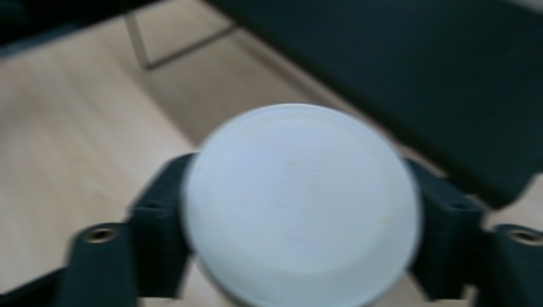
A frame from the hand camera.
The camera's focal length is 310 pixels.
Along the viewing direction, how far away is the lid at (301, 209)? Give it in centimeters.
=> 8.2 cm
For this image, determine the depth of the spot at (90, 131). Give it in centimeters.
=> 48.5 cm
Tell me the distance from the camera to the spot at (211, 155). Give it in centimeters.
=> 9.2 cm
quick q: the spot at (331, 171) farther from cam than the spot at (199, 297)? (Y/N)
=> N
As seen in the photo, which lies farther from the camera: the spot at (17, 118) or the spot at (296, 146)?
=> the spot at (17, 118)
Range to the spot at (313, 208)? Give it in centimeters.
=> 8.3 cm
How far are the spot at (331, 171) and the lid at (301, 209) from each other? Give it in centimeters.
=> 1.5 cm
